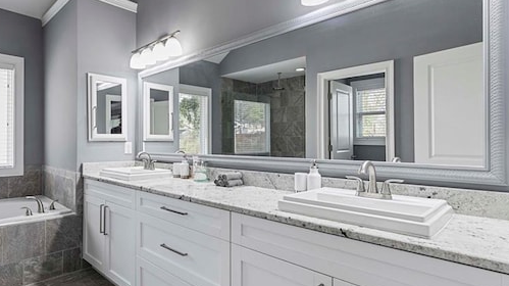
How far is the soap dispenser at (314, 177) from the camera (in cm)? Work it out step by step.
Edges: (313, 159), (313, 189)
Actual size ≈ 16.1 cm
Apparent size = 189 - 159 = 30 px
Focal length ≈ 310 px
Depth = focal length * actual size / apparent size = 310 * 16.1 / 30 = 166.4 cm
